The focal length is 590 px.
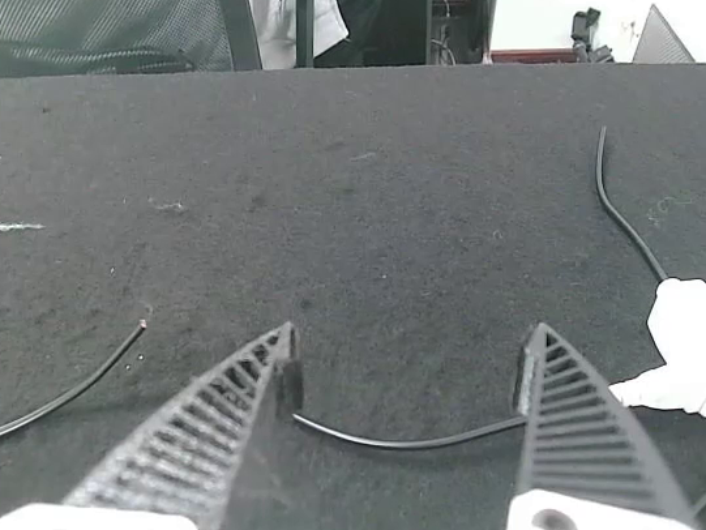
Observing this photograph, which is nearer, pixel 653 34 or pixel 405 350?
pixel 405 350

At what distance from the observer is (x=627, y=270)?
0.27 metres

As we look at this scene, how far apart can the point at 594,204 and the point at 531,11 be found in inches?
62.34

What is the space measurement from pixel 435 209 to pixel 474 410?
0.363 feet

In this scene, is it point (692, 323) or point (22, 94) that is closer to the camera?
point (692, 323)

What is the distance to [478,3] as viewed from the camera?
1.84 metres

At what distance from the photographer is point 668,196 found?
29.6cm

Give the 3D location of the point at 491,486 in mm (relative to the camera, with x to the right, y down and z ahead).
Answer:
(50, 79, 217)

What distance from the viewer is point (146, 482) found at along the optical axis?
8.5 cm

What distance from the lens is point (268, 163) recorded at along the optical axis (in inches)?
13.49

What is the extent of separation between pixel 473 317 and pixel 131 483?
19.7cm

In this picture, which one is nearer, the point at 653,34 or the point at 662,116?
the point at 662,116

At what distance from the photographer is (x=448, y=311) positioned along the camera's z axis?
0.872 ft

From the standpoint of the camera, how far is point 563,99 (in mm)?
352

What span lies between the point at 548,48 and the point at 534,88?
1536mm

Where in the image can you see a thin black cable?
[397, 444]

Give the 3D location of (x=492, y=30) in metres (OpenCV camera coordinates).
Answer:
(0.414, -0.695, 1.739)

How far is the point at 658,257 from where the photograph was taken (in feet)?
0.90
